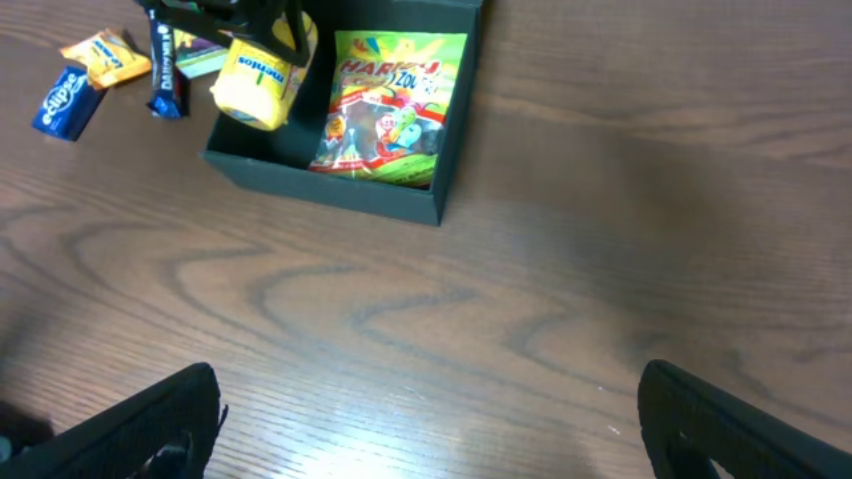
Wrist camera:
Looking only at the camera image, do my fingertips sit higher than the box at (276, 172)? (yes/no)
no
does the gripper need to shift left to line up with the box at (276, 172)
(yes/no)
yes
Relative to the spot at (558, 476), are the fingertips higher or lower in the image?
higher
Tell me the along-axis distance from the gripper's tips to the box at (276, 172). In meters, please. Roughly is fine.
0.27 meters
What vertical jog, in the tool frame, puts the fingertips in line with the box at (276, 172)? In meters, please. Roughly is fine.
0.03 meters down
